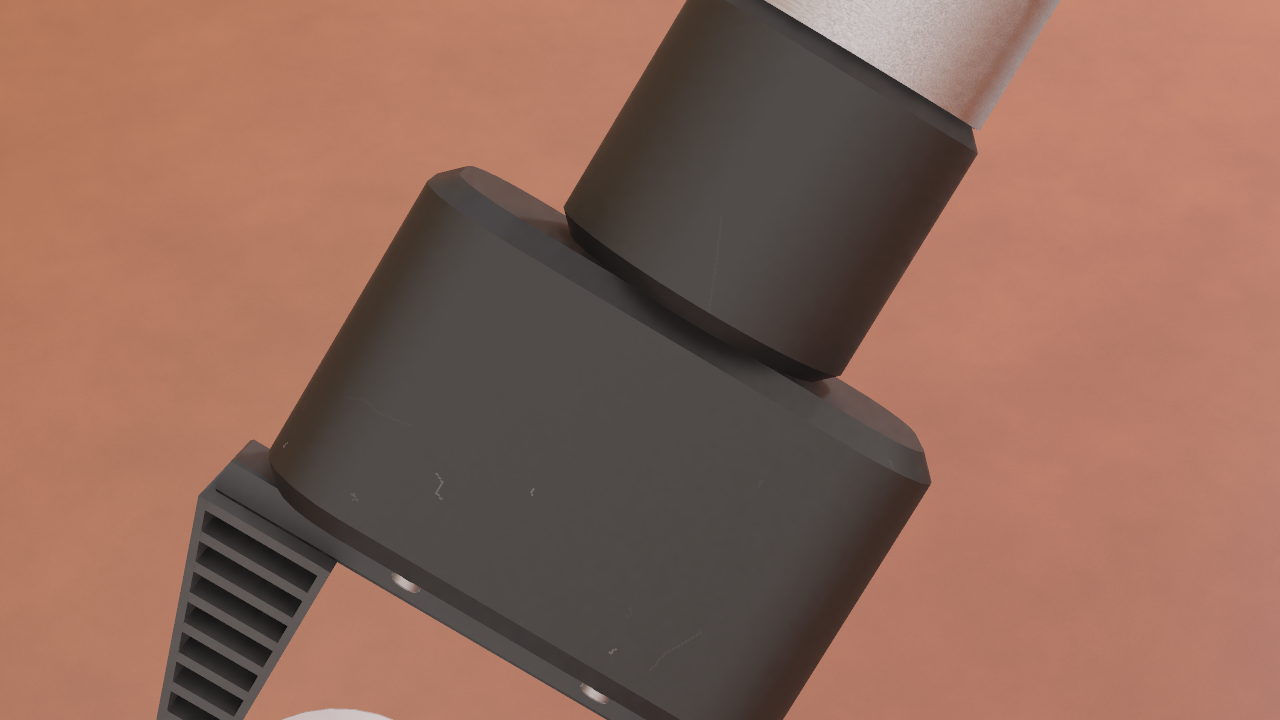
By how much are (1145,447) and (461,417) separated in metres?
0.59

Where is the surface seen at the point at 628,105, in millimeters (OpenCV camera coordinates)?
(-2, -39, 405)

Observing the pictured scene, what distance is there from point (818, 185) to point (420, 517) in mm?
78

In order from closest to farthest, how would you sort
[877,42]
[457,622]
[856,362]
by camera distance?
[877,42], [457,622], [856,362]

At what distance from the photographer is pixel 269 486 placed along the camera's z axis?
410 millimetres

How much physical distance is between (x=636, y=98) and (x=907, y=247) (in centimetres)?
4.8

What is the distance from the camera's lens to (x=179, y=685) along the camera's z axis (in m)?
0.41

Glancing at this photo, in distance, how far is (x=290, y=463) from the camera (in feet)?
1.31

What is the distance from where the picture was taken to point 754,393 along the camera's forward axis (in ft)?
1.29

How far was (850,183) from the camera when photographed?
1.270 feet

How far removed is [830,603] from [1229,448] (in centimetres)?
57.1

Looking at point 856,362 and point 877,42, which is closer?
point 877,42

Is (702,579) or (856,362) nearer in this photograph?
(702,579)

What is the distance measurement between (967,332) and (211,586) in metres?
0.61

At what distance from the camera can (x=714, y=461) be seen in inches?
15.51

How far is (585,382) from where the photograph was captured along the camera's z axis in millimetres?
393

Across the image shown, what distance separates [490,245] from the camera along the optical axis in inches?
15.36

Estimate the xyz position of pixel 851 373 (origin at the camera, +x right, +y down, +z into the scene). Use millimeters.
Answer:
(79, 5, 980)

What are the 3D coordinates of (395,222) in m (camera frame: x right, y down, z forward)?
(-0.099, -0.056, 1.062)

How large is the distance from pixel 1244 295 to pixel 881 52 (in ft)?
2.15

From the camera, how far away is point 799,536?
395 mm

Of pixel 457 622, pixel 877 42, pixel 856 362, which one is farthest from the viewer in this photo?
pixel 856 362

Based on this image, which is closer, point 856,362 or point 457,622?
point 457,622
